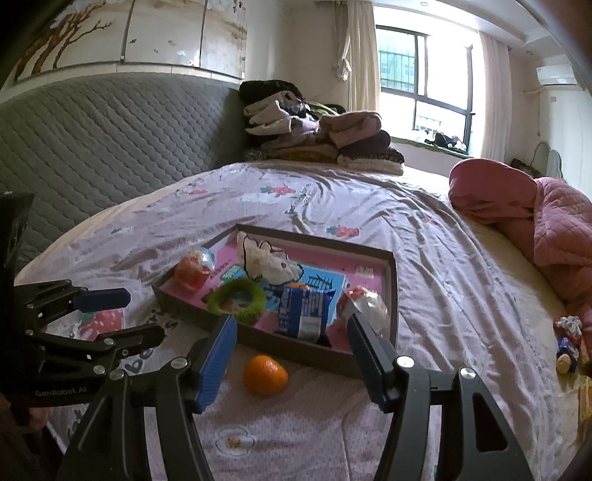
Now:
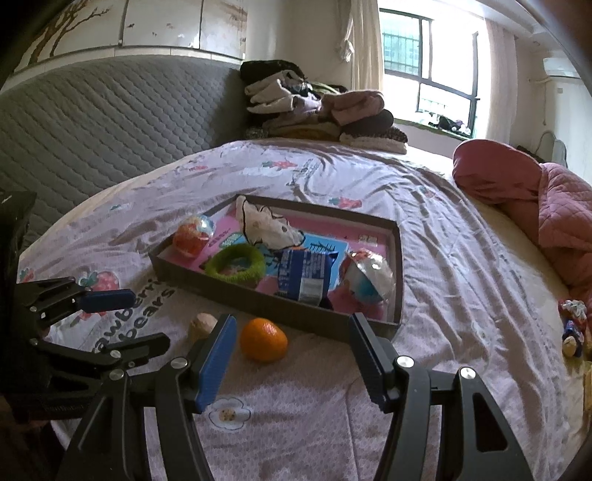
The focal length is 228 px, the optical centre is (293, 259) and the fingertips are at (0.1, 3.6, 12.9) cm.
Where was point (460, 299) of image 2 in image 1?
[453, 328]
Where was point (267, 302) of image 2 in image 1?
[268, 339]
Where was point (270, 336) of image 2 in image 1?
[272, 372]
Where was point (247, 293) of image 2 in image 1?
[249, 330]
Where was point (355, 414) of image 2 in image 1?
[351, 441]
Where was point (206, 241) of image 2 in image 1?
[208, 274]
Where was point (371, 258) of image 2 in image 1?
[366, 296]
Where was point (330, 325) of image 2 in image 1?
[328, 360]
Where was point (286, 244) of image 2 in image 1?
[286, 280]
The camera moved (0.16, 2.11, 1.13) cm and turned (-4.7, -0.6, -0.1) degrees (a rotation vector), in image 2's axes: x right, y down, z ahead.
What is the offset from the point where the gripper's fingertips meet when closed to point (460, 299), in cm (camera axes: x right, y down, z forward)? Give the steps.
Match in image 1: (453, 328)
Lens distortion: too large to triangulate
Estimated depth ≈ 22.8 cm
Right of the camera ≈ 21.1 cm
Down from the camera ≈ 5.1 cm
From the fingertips = (right, down, depth) − fingertips = (21.1, 5.1, 22.8) − (0.1, 3.6, 12.9) = (21.0, 1.5, 9.9) cm
Between the fingers? no
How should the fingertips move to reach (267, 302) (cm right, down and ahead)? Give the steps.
Match in image 1: (268, 339)
Lens distortion: too large to triangulate
Estimated depth ≈ 20.7 cm
Right of the camera ≈ -2.5 cm
Down from the camera ≈ 4.0 cm
From the fingertips = (right, down, depth) − fingertips = (-2.5, 4.0, 20.7) − (0.1, 3.6, 12.9) = (-2.6, 0.4, 7.8) cm
Between the fingers? no
